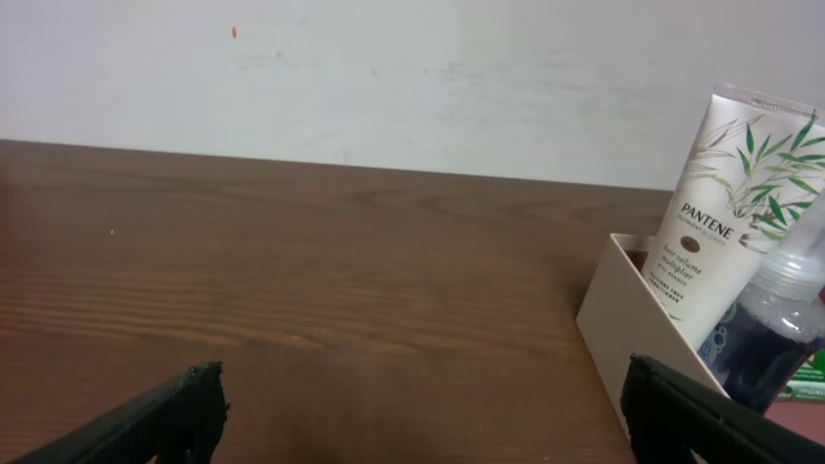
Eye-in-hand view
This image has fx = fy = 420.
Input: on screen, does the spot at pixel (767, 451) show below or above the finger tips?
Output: Below
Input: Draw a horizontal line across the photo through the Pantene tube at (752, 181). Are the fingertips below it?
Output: Yes
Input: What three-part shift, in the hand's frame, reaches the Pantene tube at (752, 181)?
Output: Right: 7 inches, up: 0 inches, forward: 5 inches
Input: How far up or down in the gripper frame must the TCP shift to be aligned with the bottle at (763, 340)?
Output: Down: 4 inches
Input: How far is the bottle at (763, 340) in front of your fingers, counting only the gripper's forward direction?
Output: About 5 inches
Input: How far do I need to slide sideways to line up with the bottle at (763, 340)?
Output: Right: 8 inches
